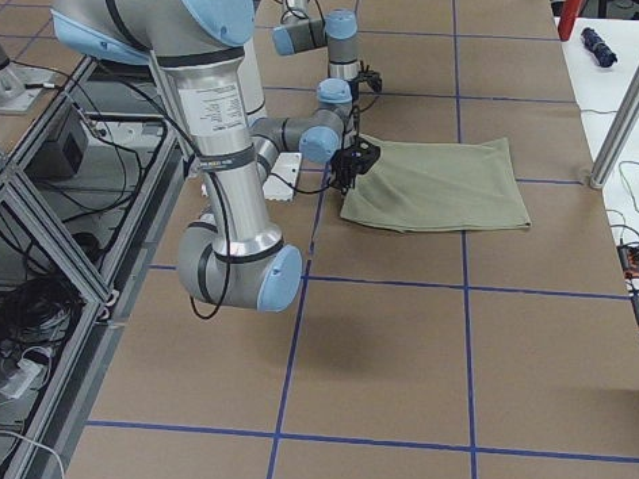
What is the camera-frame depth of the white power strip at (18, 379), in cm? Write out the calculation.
True span ≈ 16.4 cm
Edge pixels: (3, 395), (33, 363)
Apparent span = √((33 - 3)² + (395 - 363)²) = 44 px
Focal length ≈ 500 px
Depth = focal length × true span / apparent span = 500 × 16.4 / 44 = 186.4 cm
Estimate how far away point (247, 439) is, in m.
1.01
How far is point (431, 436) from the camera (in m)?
1.02
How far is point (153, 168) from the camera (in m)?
2.52
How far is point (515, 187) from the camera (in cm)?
143.3
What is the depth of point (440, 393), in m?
1.07
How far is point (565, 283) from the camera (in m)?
1.25
